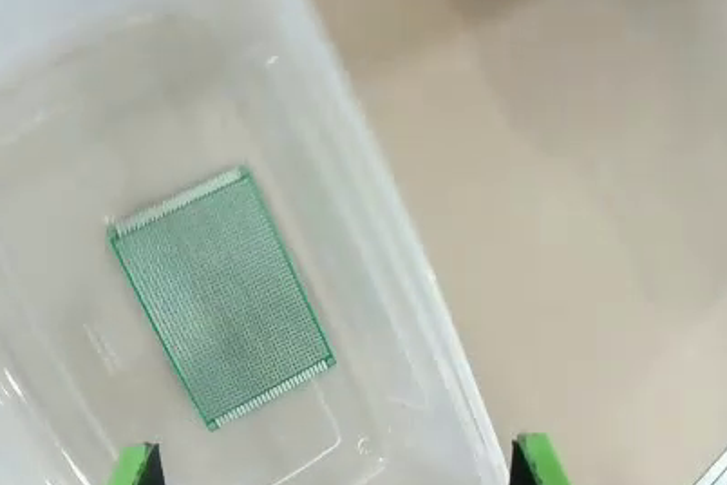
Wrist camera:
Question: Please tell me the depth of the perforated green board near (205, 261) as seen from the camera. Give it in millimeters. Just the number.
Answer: 331

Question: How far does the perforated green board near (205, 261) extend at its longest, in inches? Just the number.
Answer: 4.7

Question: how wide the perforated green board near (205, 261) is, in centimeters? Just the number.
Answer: 8.0

